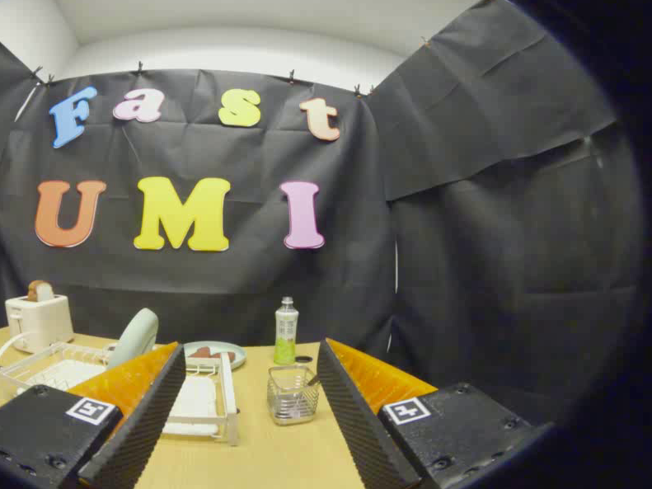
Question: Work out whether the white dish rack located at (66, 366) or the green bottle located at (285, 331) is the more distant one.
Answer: green bottle

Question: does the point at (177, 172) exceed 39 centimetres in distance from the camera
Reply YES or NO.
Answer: YES

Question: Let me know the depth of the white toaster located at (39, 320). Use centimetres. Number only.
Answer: 31.6

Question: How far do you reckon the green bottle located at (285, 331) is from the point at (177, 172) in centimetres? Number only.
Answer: 76.4

